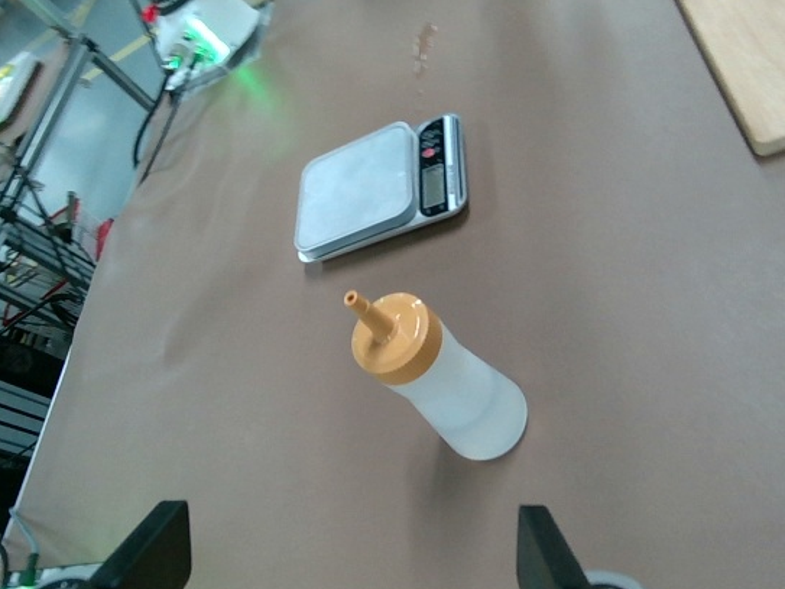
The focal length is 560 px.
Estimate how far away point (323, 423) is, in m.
0.53
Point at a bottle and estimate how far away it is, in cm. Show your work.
Location: (441, 376)
Edge pixels: (406, 398), (457, 341)
Apparent size = √((457 − 406)² + (398 − 341)²) = 76 px
Real size ≈ 4.8 cm
Depth = focal length × real size / apparent size = 560 × 4.8 / 76 = 35.4 cm
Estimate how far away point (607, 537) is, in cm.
36.4
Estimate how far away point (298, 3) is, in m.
1.01
